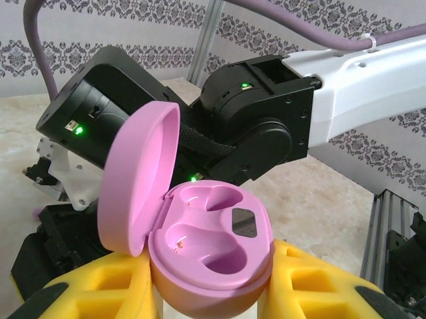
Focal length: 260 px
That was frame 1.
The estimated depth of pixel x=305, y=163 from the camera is seventy-one centimetres.
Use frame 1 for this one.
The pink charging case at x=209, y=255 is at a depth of eight centimetres.
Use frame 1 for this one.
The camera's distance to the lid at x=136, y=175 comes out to seven centimetres.
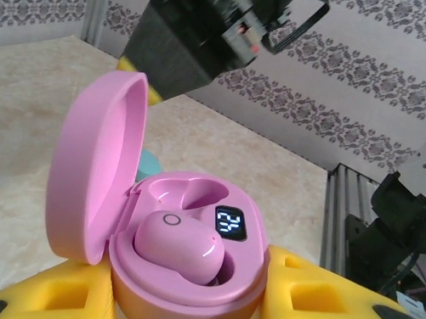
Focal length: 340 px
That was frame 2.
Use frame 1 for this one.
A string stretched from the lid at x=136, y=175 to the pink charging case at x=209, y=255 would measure three centimetres.
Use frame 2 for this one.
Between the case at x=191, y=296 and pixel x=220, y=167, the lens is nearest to the case at x=191, y=296.
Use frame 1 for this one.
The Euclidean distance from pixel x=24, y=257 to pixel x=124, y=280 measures nineteen centimetres.
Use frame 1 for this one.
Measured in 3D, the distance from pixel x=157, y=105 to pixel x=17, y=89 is sixty centimetres.
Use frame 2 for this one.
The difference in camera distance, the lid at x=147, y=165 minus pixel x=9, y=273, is eighteen centimetres.
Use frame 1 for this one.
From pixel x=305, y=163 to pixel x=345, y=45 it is fifty-seven centimetres.
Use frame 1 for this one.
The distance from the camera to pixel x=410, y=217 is sixty-six centimetres.
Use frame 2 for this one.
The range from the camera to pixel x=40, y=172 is forty-one centimetres.
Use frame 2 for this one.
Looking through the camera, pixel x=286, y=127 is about eighty-two centimetres away.
